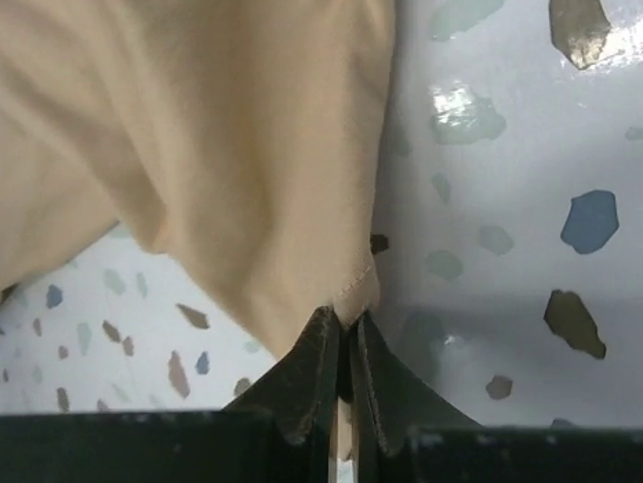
Q: What's the distance from my viewpoint to the surface at (276, 322)?
[A] 29.7 centimetres
[B] 17.8 centimetres
A: [B]
Q: What's the distance from my viewpoint to the surface at (359, 199)?
[A] 24.6 centimetres
[B] 14.4 centimetres
A: [B]
Q: What's the distance from my viewpoint to the surface at (509, 130)?
[A] 13.2 centimetres
[B] 19.1 centimetres
A: [A]
Q: What's the distance from my viewpoint to the surface at (298, 129)?
[A] 33.9 centimetres
[B] 3.5 centimetres
[C] 15.9 centimetres
[D] 7.5 centimetres
A: [C]
